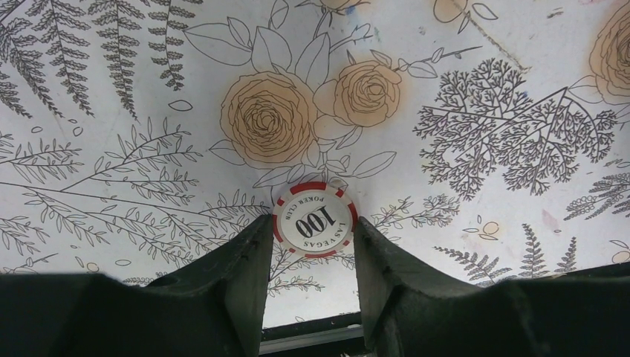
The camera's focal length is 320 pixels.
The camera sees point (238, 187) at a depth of 0.145 m.
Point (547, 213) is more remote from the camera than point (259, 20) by 0.035 m.
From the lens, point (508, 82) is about 0.126 m away.
